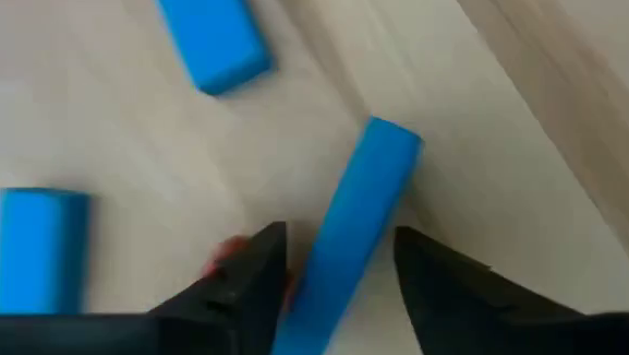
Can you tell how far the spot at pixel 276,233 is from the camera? Roughly 97 mm from the viewpoint.
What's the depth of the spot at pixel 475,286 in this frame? 66 mm from the camera.
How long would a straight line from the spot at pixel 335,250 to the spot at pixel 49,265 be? approx 94 mm
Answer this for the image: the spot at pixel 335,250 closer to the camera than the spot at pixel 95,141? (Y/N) Y
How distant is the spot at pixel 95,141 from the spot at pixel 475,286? I'd say 126 mm.
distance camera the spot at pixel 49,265 Its depth is about 113 mm.
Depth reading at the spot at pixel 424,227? About 109 mm from the camera.
